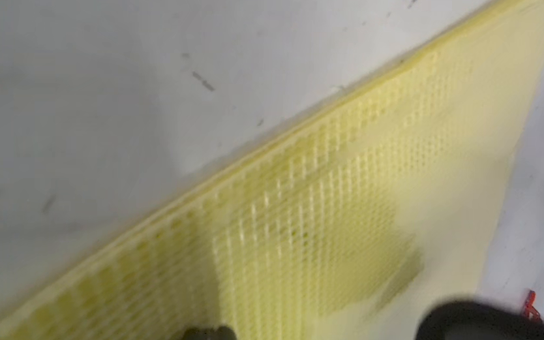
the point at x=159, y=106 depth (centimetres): 6.7
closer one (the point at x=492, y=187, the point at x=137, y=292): point at x=137, y=292
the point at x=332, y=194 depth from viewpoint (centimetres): 11.5
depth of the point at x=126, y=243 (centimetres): 7.3
